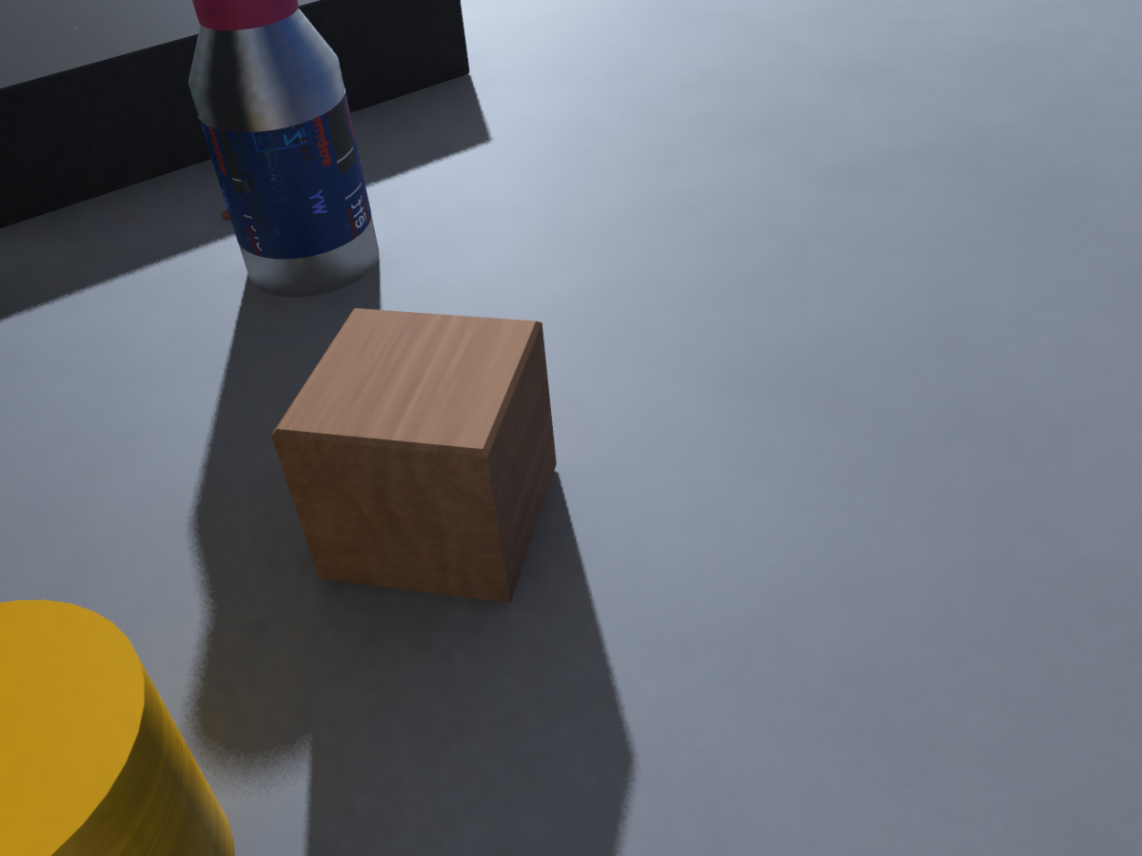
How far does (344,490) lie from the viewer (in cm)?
22.8

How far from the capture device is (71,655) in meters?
0.173

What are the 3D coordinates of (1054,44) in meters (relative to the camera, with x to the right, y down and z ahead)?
(0.221, -0.175, 0.473)

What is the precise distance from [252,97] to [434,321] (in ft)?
0.363

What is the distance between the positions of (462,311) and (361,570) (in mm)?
118

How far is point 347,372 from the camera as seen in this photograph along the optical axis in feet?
0.773

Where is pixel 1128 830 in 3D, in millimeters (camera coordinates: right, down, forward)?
(104, 75, 192)

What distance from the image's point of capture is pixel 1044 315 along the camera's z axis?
1.036ft

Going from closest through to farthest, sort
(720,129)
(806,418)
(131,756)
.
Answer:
(131,756) < (806,418) < (720,129)

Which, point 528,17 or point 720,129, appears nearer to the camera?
point 720,129

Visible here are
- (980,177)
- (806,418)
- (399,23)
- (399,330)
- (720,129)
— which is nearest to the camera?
(399,330)

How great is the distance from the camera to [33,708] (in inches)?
6.51

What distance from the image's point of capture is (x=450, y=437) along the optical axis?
21.6cm

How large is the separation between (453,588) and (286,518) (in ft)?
0.182

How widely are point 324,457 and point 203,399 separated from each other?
4.20 inches

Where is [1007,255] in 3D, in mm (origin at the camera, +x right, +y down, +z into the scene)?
(144, -57, 342)

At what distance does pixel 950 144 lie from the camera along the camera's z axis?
405mm

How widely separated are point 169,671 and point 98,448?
0.091 m

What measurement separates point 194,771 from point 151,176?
31.2cm

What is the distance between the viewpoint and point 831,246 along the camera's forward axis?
0.354 metres

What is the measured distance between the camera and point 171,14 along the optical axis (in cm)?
43.1

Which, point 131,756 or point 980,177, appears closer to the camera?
point 131,756

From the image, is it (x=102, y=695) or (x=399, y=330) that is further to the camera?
(x=399, y=330)
